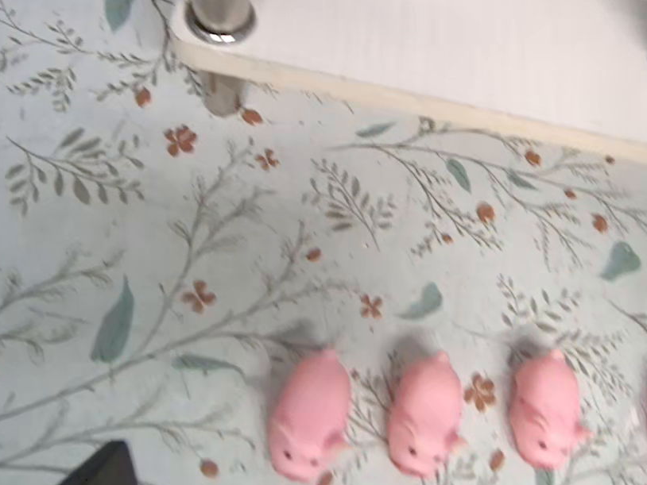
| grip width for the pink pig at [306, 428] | 3.1 cm. |
